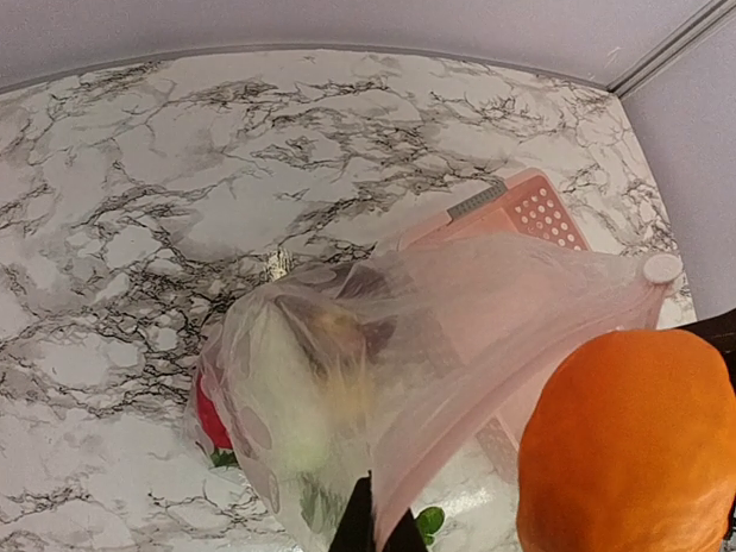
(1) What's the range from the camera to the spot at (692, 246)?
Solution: ~58.1 cm
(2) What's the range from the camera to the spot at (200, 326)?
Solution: ~34.4 cm
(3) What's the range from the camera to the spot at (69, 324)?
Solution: ~30.7 cm
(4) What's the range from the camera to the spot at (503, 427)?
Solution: ~38.7 cm
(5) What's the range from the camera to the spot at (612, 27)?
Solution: ~50.1 cm
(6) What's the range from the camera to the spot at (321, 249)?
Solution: ~39.6 cm
